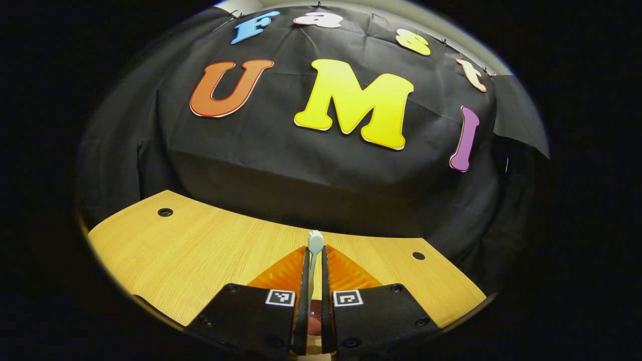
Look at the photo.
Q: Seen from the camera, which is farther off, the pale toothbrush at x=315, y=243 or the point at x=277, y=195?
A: The point at x=277, y=195.
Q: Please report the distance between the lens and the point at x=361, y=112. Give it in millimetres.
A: 394mm.
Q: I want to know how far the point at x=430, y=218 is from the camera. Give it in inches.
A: 19.1in.
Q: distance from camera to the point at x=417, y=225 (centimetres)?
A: 49.4cm.
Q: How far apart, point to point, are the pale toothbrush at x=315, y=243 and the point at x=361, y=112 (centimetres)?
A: 40.5cm.
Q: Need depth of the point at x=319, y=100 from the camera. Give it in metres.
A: 0.385m.
